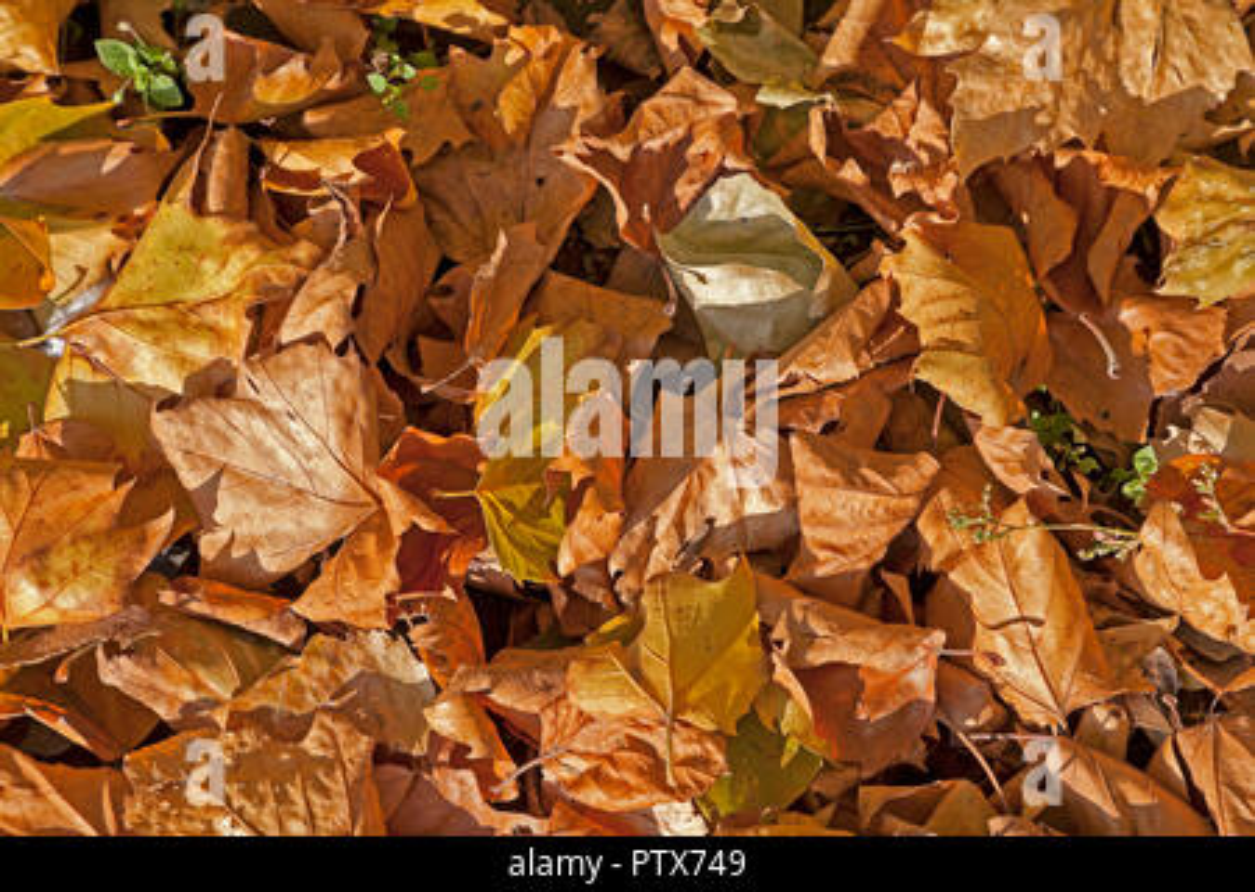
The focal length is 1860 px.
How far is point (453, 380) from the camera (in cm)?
103.1
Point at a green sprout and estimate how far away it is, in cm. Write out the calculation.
Position in the image: (397, 68)
Endpoints: (383, 18), (405, 118)
Apparent size = √((405 - 383)² + (118 - 18)²) = 102 px
Real size ≈ 6.0 cm
Depth = focal length × real size / apparent size = 1860 × 6.0 / 102 = 109.4 cm
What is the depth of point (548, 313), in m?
1.042
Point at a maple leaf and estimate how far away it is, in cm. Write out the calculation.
Position in the image: (974, 316)
Endpoints: (932, 224), (1013, 419)
Apparent size = √((1013 - 932)² + (419 - 224)²) = 211 px
Real size ≈ 11.4 cm
Depth = focal length × real size / apparent size = 1860 × 11.4 / 211 = 100.5 cm
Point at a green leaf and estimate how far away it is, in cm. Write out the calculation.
Position in the image: (681, 656)
Endpoints: (575, 703), (757, 617)
Apparent size = √((757 - 575)² + (703 - 617)²) = 201 px
Real size ≈ 10.6 cm
Depth = focal length × real size / apparent size = 1860 × 10.6 / 201 = 98.1 cm
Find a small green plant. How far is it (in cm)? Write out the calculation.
Position in the image: (999, 531)
Endpoints: (946, 517), (1136, 547)
Apparent size = √((1136 - 946)² + (547 - 517)²) = 192 px
Real size ≈ 10.2 cm
Depth = focal length × real size / apparent size = 1860 × 10.2 / 192 = 98.8 cm
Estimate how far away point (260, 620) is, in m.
1.018
